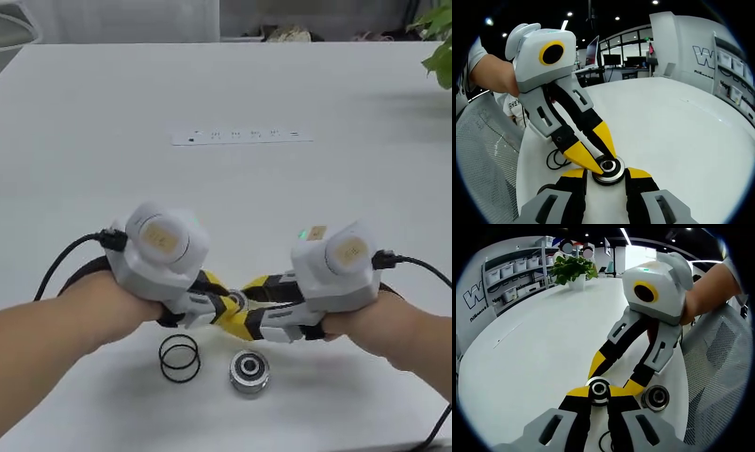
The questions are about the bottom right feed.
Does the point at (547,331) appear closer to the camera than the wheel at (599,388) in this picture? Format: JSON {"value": false}
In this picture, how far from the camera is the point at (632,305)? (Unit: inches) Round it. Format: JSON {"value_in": 5}
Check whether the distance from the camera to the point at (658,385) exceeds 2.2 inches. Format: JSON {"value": true}
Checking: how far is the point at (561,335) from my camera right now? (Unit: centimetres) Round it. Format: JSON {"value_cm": 24}
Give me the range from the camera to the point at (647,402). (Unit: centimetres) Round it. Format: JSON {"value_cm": 10}
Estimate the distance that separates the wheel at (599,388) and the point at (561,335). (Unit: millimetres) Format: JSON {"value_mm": 173}
